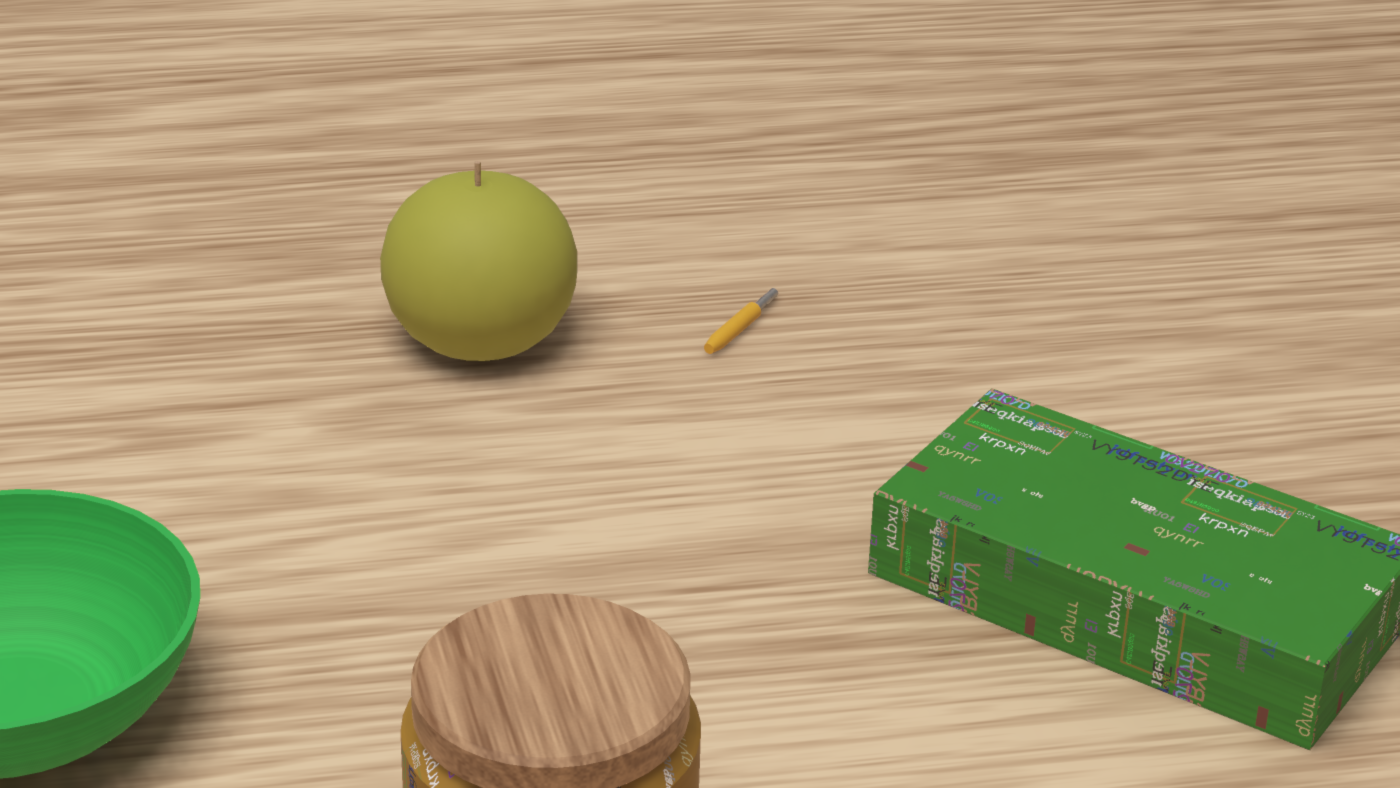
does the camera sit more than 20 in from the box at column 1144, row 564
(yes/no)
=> yes
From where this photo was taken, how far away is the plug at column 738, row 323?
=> 46.3 in
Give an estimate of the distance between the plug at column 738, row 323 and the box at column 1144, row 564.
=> 9.9 in
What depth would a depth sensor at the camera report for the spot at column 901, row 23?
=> 56.8 in
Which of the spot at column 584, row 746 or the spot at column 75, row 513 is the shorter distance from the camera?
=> the spot at column 584, row 746
